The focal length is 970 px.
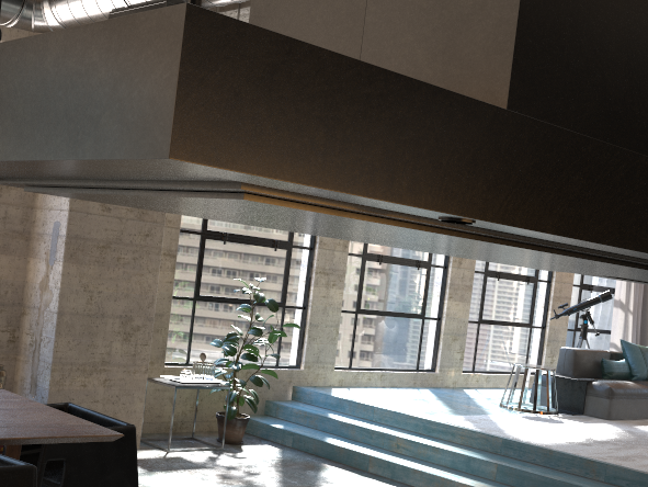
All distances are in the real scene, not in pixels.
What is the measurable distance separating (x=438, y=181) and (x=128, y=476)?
15.1 feet

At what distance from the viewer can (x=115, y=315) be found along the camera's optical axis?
781 cm

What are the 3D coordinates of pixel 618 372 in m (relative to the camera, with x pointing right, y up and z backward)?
(3.35, -1.47, -11.22)

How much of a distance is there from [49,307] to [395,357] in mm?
4824

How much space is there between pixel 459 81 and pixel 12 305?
7.36 metres

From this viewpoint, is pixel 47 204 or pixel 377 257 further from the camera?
pixel 377 257

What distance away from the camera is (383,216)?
823mm

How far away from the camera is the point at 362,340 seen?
10.8 metres

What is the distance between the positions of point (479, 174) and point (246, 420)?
27.0 ft

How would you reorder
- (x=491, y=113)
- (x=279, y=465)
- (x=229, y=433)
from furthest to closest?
1. (x=229, y=433)
2. (x=279, y=465)
3. (x=491, y=113)

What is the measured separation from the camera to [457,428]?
8.50m

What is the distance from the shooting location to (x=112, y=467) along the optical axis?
16.2 ft

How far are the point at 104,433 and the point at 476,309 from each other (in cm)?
821

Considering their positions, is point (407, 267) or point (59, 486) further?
point (407, 267)

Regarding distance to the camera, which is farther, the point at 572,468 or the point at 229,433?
the point at 229,433

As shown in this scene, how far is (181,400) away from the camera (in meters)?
9.03

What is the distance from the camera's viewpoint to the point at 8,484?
3745mm

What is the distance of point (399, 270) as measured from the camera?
11190 millimetres

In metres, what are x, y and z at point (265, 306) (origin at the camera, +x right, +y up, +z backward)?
(-0.59, -0.64, -9.79)

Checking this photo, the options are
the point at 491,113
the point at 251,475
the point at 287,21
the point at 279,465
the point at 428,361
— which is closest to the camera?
the point at 491,113

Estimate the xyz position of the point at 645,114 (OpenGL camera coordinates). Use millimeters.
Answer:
(349, 139, -1091)

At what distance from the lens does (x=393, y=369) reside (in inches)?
440

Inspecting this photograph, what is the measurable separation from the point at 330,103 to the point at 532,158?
0.77 feet
